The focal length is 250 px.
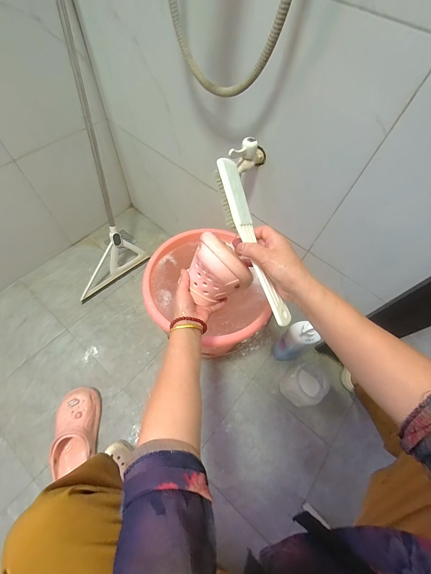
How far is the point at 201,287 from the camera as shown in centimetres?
46.3

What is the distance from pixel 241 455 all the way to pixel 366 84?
89.8 cm

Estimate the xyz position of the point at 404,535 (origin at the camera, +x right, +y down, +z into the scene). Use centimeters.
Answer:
(28.9, 38.2, 37.8)

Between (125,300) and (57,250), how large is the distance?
503 millimetres

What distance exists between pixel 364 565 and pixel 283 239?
19.65 inches

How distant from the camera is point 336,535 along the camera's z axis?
42.5 cm

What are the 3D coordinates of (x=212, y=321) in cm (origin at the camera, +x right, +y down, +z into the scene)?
(-0.7, 8.7, 61.4)

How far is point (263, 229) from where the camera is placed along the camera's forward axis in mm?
366

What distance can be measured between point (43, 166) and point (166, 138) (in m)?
0.438

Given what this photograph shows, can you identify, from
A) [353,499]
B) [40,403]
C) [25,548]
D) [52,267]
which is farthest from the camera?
[52,267]

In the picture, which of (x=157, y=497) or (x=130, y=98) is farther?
(x=130, y=98)

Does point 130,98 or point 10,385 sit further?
point 10,385

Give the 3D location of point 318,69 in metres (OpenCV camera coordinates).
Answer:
(0.162, -0.342, 0.387)

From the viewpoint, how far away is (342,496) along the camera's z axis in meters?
0.704

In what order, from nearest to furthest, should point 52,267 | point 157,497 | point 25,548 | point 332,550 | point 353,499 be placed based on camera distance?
point 157,497
point 25,548
point 332,550
point 353,499
point 52,267

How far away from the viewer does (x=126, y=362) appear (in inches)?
33.34

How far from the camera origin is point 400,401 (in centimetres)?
26.2

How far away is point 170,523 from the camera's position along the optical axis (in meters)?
0.204

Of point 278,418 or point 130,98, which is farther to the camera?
point 278,418

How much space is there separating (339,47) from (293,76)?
80mm

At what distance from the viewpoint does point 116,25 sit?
56.7 cm

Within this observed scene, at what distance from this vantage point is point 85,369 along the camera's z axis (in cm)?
82.4

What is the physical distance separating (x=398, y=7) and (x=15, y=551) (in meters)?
0.784
